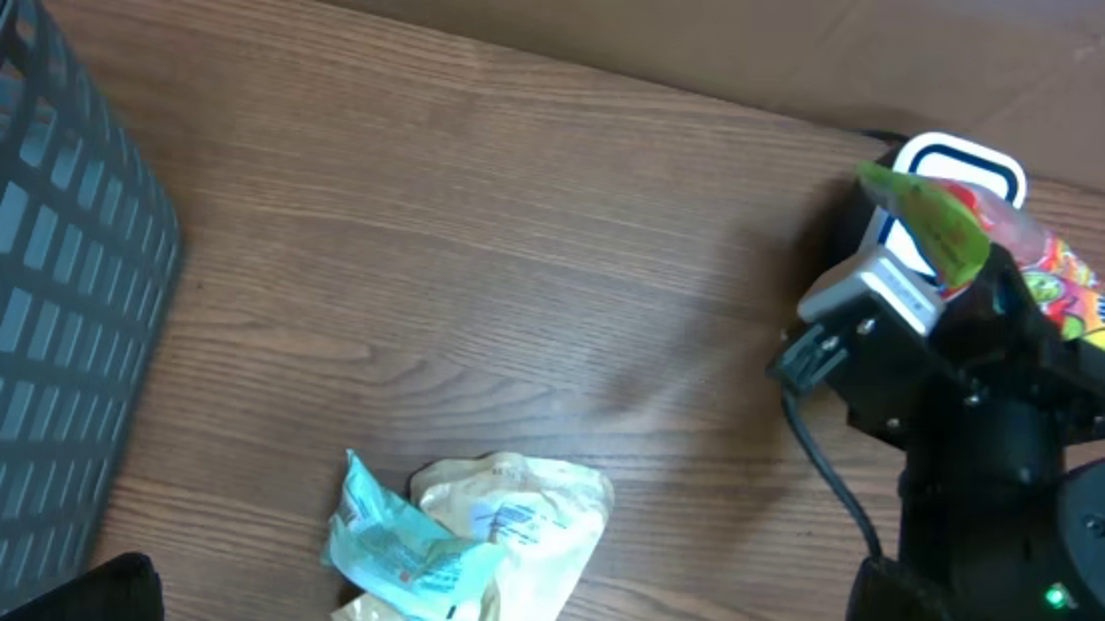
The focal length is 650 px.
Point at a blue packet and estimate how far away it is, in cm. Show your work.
Location: (427, 569)
Edges: (332, 514), (479, 608)
Apparent span = √((479 - 332)² + (608 - 514)²) = 174 px
Physical span ≈ 10.4 cm
Depth = focal length × physical span / apparent span = 650 × 10.4 / 174 = 38.9 cm
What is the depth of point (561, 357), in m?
0.470
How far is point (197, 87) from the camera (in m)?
0.481
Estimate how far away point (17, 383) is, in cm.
28.7
